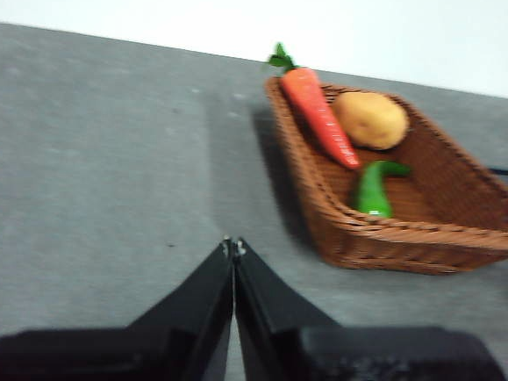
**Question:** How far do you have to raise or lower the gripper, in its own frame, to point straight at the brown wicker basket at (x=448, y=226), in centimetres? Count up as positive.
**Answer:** -5.9

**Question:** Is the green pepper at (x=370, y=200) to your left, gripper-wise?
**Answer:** no

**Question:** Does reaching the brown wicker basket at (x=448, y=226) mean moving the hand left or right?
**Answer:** right

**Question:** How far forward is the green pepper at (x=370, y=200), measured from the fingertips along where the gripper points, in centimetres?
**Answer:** 18.4

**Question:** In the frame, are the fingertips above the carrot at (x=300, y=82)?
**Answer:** no

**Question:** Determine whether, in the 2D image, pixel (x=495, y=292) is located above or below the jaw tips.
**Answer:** below

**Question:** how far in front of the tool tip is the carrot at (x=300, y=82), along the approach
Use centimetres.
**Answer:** 34.4

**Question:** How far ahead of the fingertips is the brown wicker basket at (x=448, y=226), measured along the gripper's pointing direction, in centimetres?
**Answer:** 12.6

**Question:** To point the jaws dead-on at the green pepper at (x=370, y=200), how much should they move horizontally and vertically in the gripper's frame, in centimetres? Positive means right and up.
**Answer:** (11.3, -6.6)

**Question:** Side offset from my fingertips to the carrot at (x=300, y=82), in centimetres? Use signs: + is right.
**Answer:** 7.6

